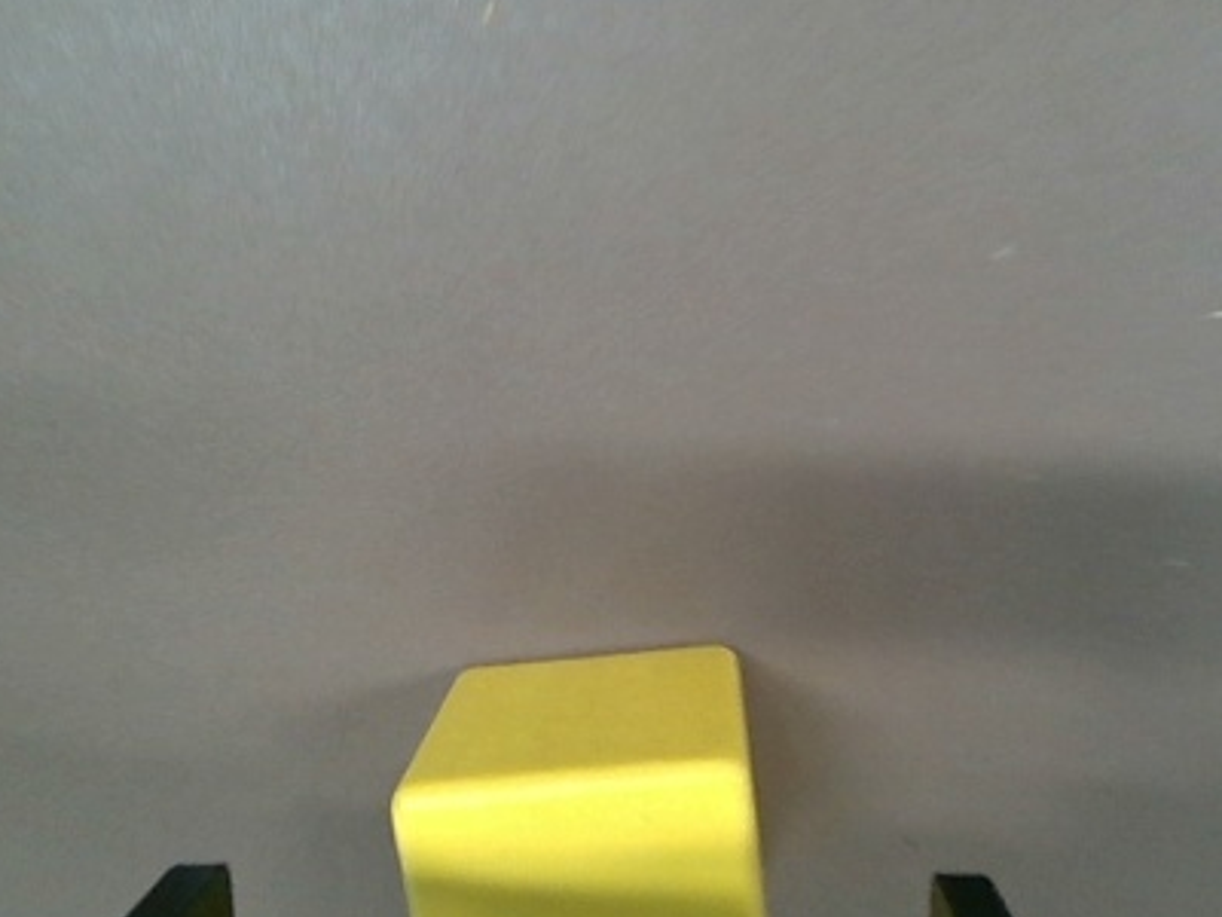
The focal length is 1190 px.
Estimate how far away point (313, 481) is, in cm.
20.2
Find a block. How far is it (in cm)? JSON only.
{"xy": [594, 875], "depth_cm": 15.3}
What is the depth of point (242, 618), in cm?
20.7
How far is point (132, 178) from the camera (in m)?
0.193
